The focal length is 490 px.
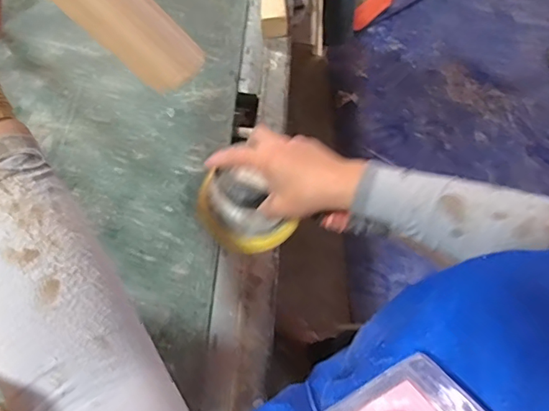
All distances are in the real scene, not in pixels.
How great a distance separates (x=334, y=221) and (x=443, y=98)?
143.6cm

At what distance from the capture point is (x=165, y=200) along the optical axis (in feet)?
2.249

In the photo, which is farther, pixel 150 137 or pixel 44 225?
pixel 150 137

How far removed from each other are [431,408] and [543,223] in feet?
0.756

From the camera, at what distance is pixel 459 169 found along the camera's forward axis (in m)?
1.660

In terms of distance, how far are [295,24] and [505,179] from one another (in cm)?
102.5

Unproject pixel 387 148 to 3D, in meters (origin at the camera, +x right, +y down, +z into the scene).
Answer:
(0.366, -0.194, 1.655)

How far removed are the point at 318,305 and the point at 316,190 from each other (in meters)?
0.972

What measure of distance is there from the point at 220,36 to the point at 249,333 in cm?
48.8

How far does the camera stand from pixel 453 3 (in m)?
1.983

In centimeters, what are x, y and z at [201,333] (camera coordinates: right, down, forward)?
(-9.4, 15.7, 62.7)

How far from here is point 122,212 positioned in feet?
2.195

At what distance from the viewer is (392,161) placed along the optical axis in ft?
5.443

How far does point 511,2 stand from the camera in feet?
6.835

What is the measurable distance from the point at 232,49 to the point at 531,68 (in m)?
1.527

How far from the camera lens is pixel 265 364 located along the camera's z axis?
0.634 metres

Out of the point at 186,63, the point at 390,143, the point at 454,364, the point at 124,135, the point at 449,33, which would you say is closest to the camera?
the point at 454,364

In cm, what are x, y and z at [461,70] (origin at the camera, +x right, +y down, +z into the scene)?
(67.8, -50.1, 184.5)

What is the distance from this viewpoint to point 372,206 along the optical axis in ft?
1.440

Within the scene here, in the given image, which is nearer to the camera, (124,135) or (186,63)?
(186,63)

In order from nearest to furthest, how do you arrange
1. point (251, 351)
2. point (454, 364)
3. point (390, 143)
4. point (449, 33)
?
point (454, 364) < point (251, 351) < point (390, 143) < point (449, 33)

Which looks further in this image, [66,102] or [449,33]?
[449,33]

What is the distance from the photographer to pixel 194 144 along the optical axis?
72.8 cm
